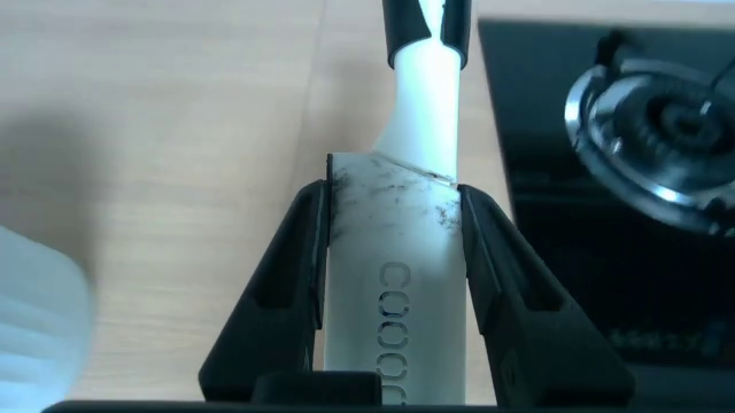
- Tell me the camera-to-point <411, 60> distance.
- 135 millimetres.
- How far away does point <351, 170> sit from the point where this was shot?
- It's 128 millimetres away.
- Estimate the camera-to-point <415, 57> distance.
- Depth: 135 millimetres.
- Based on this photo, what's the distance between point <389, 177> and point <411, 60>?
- Roughly 45 millimetres in a straight line.
